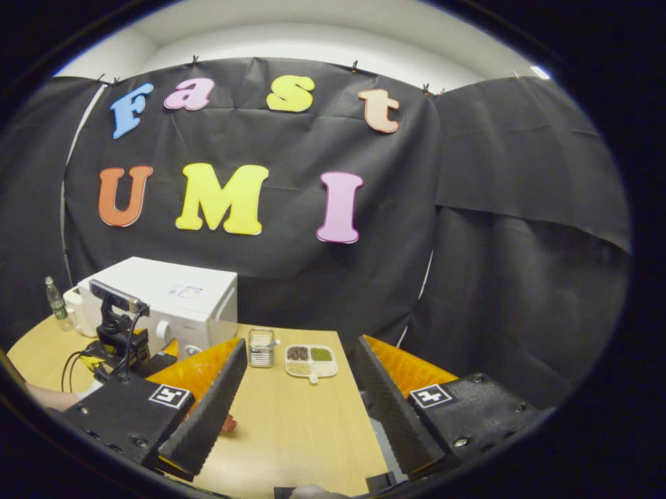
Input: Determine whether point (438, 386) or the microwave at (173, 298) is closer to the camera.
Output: Point (438, 386)
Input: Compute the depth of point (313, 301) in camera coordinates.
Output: 0.909 meters
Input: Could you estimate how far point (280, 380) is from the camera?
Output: 0.504 meters
